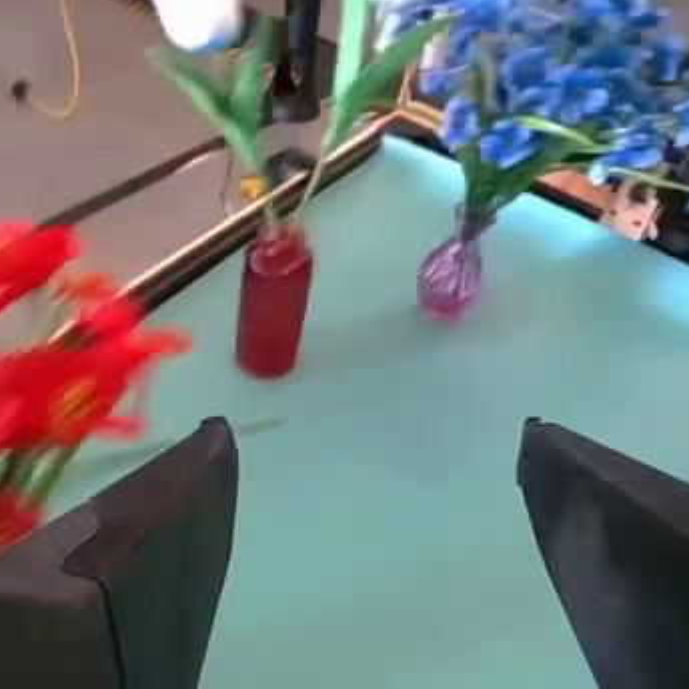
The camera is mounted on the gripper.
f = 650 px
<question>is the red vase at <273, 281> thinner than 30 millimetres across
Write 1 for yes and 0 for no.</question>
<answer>0</answer>
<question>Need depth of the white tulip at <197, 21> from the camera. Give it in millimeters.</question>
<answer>~288 millimetres</answer>
